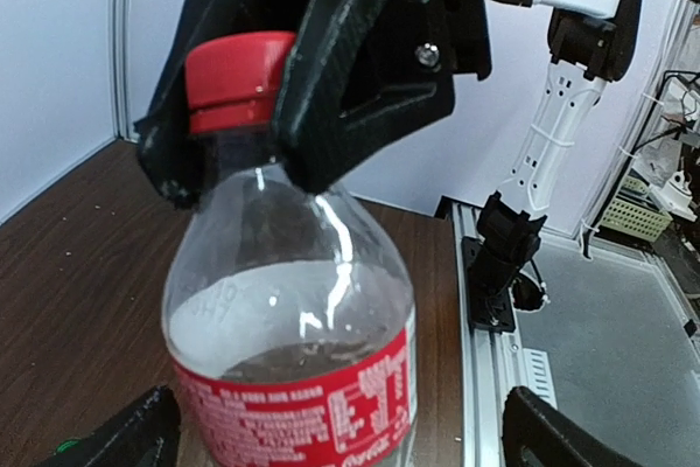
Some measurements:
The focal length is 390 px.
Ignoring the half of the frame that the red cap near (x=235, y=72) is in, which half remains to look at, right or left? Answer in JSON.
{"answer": "right"}
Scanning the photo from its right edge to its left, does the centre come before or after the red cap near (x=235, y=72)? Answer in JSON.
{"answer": "before"}
